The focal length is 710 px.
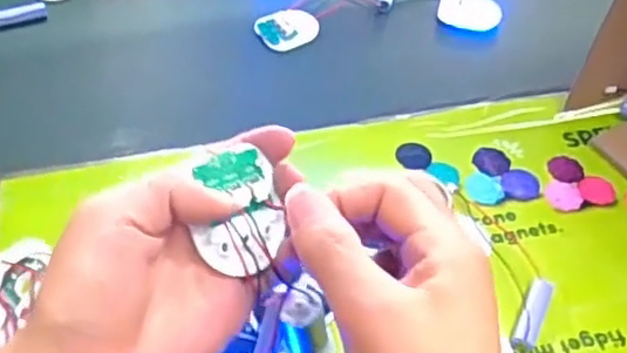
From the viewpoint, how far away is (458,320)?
0.258m

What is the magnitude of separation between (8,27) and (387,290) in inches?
22.73

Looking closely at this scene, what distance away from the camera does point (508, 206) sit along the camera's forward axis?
1.796ft

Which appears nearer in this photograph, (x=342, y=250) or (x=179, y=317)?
(x=342, y=250)

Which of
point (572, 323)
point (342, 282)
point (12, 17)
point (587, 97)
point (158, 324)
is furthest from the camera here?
point (12, 17)

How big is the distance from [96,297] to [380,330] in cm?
10.7

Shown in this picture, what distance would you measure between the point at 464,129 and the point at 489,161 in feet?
0.119

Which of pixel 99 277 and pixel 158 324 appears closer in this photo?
pixel 99 277

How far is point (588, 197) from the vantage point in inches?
21.96

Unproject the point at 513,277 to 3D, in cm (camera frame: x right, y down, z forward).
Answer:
(13.8, 7.0, 49.7)

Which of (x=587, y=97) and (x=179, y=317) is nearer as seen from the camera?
(x=179, y=317)

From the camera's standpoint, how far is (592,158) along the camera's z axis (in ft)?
1.921

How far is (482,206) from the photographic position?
54.3 centimetres

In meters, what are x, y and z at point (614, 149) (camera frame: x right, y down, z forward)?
(0.241, -0.021, 0.588)

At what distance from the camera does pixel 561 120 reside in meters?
0.607

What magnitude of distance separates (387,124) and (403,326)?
1.195 feet

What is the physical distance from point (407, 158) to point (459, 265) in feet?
1.019

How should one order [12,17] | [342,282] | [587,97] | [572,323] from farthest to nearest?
1. [12,17]
2. [587,97]
3. [572,323]
4. [342,282]

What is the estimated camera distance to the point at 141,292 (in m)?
0.280

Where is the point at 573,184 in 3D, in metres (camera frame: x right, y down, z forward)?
(0.201, 0.007, 0.563)

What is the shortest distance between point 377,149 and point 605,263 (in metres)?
0.186

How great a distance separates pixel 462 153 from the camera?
0.575 m

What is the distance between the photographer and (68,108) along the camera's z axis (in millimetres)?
760
